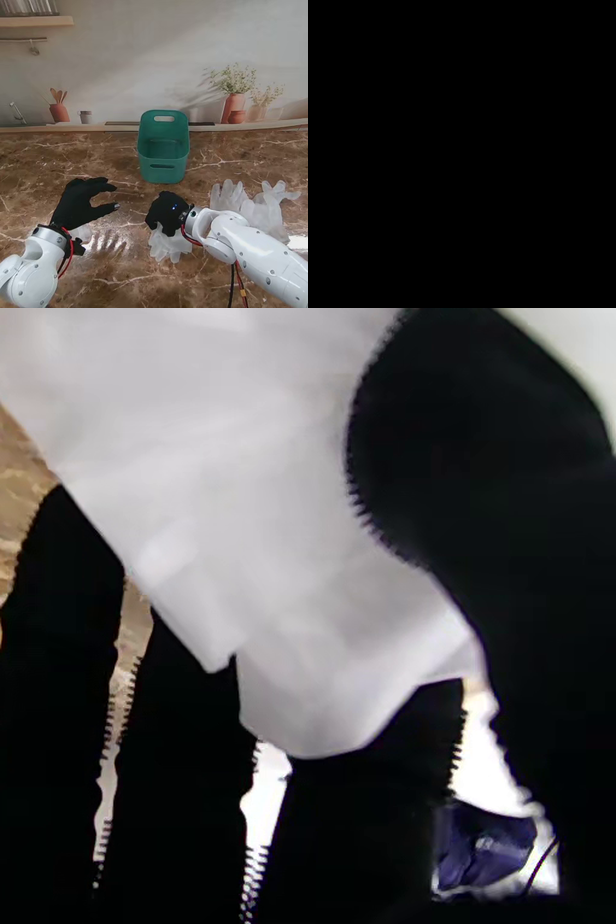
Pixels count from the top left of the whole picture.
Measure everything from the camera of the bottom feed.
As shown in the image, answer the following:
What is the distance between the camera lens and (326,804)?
9.6cm

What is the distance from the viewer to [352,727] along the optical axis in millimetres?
99

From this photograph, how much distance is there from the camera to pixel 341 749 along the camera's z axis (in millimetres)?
99

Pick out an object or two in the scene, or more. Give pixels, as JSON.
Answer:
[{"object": "white film", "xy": [232, 473]}]

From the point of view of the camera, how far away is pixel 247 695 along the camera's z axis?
0.099 meters
